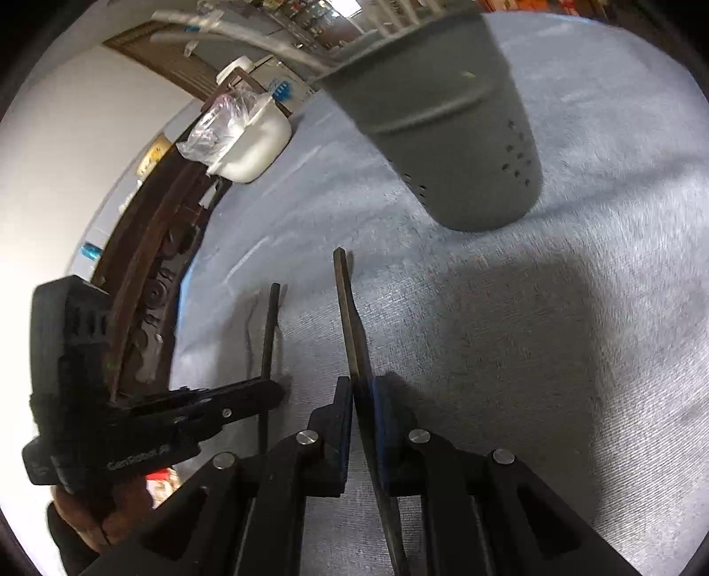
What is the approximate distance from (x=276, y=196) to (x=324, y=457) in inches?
12.26

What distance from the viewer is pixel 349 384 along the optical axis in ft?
0.36

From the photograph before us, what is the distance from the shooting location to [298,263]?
0.21 m

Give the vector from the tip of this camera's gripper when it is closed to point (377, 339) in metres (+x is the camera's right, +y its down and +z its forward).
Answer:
(0.008, -0.023, 0.008)

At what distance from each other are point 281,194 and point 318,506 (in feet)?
1.03

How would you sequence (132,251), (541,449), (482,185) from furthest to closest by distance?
(132,251) > (482,185) > (541,449)

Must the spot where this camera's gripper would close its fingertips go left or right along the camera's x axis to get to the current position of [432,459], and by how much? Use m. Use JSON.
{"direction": "right", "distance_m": 0.019}

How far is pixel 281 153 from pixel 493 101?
0.41 m

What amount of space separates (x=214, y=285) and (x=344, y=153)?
23.4 centimetres

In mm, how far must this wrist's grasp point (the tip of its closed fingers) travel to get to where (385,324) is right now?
34

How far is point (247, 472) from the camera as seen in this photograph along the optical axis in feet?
0.20

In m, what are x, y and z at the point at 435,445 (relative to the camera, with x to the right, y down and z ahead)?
(0.022, 0.038, 0.070)

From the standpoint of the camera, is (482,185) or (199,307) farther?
(199,307)

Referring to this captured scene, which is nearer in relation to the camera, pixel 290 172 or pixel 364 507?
pixel 364 507

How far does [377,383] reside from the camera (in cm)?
11.1

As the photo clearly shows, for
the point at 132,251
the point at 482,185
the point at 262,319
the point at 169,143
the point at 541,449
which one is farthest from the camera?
the point at 169,143

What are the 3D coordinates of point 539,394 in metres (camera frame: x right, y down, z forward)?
(0.067, 0.030, 0.082)

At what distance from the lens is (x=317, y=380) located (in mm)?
153

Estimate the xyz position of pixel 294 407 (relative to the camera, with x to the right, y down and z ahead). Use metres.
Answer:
(-0.040, 0.058, 0.157)

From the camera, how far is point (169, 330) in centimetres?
43.4

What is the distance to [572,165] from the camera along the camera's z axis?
3.78 inches

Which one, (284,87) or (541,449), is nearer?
(541,449)

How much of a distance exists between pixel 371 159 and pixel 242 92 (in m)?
0.33

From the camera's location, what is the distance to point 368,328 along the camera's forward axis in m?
0.14

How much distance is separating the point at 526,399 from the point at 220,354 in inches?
10.10

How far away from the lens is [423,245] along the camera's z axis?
140 millimetres

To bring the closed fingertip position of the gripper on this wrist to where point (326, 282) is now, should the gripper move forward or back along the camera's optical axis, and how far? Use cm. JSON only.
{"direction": "forward", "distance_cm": 5.0}
